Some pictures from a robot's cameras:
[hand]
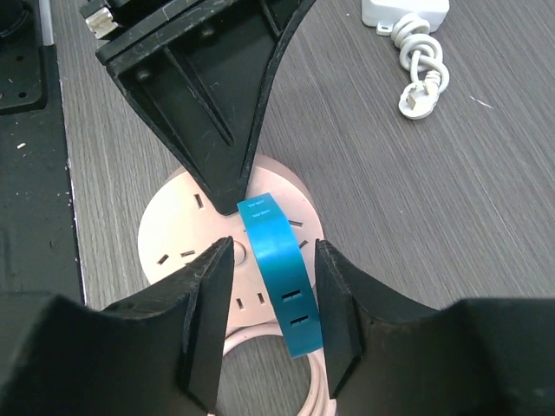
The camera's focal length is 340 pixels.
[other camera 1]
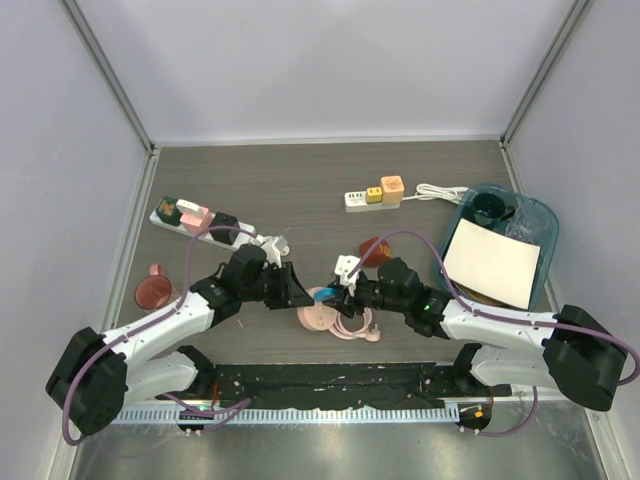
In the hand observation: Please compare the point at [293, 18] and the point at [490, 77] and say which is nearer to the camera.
the point at [293, 18]
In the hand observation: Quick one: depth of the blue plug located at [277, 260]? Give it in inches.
about 4.9 inches
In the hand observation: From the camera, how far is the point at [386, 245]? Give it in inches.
about 10.5 inches
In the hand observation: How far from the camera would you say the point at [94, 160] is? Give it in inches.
about 10.9 inches
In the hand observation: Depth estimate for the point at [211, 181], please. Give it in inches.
about 6.2 inches
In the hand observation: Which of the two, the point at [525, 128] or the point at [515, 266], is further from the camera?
the point at [525, 128]
